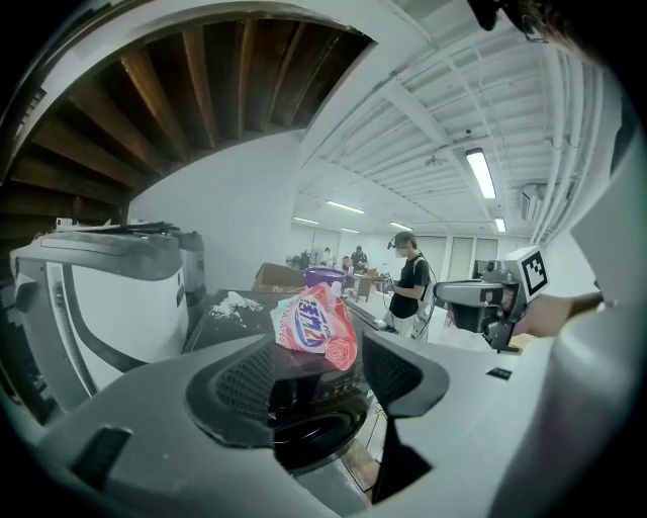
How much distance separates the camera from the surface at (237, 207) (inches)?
51.8 in

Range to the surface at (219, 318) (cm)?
40.6 cm

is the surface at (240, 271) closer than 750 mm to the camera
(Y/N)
N

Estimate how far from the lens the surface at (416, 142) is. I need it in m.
1.385 m

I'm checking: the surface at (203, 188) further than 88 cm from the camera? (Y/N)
Y

